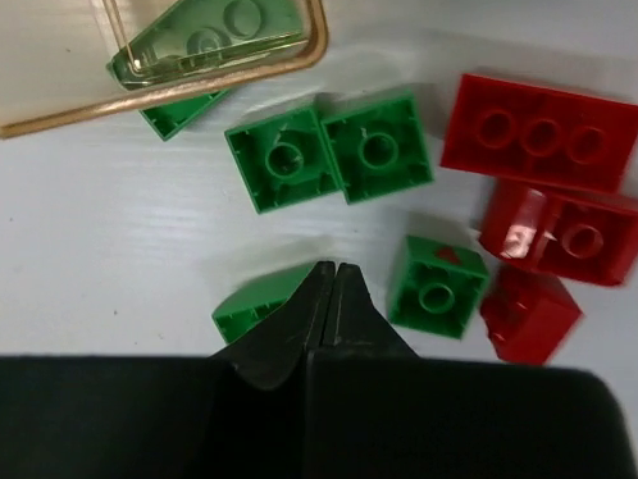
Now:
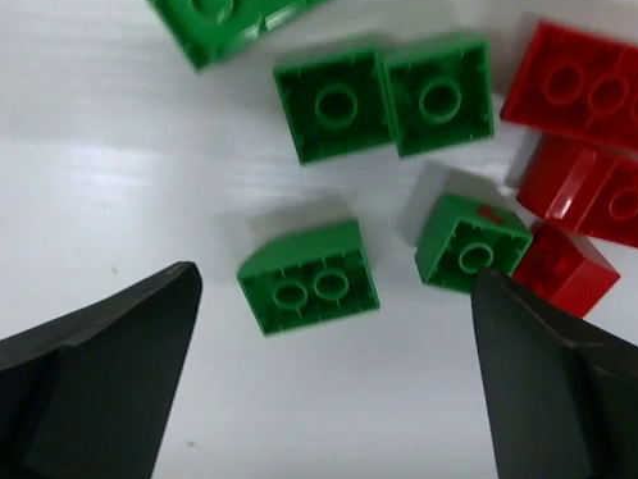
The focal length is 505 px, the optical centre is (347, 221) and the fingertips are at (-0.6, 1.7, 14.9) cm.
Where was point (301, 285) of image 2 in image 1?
[271, 324]
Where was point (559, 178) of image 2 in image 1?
[508, 219]
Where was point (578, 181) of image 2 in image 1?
[528, 220]
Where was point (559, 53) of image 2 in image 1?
[486, 101]
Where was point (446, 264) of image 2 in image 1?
[407, 304]
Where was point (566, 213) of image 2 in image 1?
[524, 252]
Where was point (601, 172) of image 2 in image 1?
[549, 211]
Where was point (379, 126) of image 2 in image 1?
[325, 176]
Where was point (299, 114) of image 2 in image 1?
[254, 169]
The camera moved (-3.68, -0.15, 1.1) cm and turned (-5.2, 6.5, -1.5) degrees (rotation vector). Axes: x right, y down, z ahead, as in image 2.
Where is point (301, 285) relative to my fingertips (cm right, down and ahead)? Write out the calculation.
In image 1: (271, 324)
Lens distortion: small
Without the rotation = (271, 324) rotated by (5.2, -6.5, 1.5) degrees = (211, 276)
Disparity in x = 211 - 301 = -90 px
Pixels from centre = 211 - 347 = -136 px
Depth = (focal length · move right - pixels from centre · move ahead) / disparity = (505 · (-3.68) - (-136) · 1.1) / (-90) = (-1858.4 - (-149.6)) / (-90) = -1708.8 / (-90) = 19.0 cm
Right of the camera = (x - centre x) · depth / focal length = (301 - 347) · 19.0 / 505 = -1.7 cm
Down from the camera = (y - centre y) · depth / focal length = (285 - 221) · 19.0 / 505 = 2.4 cm
From the fingertips = (right, down, depth) - fingertips = (-1.7, 2.4, 19.0) - (-0.6, 1.7, 14.9) = (-1.1, 0.7, 4.1) cm
Between the fingers? no
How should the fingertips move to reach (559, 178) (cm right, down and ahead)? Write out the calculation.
In image 1: (508, 219)
Lens distortion: small
Without the rotation = (508, 219) rotated by (5.2, -6.5, 1.5) degrees = (448, 177)
Disparity in x = 448 - 559 = -111 px
Pixels from centre = 448 - 347 = 101 px
Depth = (focal length · move right - pixels from centre · move ahead) / disparity = (505 · (-3.68) - 101 · 1.1) / (-111) = (-1858.4 - 111.1) / (-111) = -1969.5 / (-111) = 17.7 cm
Right of the camera = (x - centre x) · depth / focal length = (559 - 347) · 17.7 / 505 = 7.4 cm
Down from the camera = (y - centre y) · depth / focal length = (178 - 221) · 17.7 / 505 = -1.5 cm
From the fingertips = (right, down, depth) - fingertips = (7.4, -1.5, 17.7) - (-0.6, 1.7, 14.9) = (8.0, -3.2, 2.8) cm
Between the fingers? no
